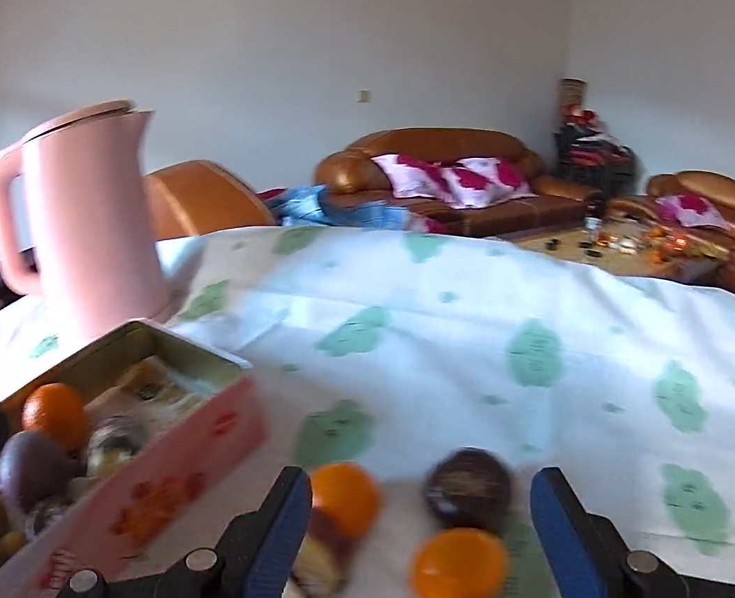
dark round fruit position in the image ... column 470, row 497
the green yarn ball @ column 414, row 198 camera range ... green yarn ball not found
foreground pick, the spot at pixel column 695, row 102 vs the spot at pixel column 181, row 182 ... the spot at pixel column 181, row 182
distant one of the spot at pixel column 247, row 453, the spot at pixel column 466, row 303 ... the spot at pixel column 466, row 303
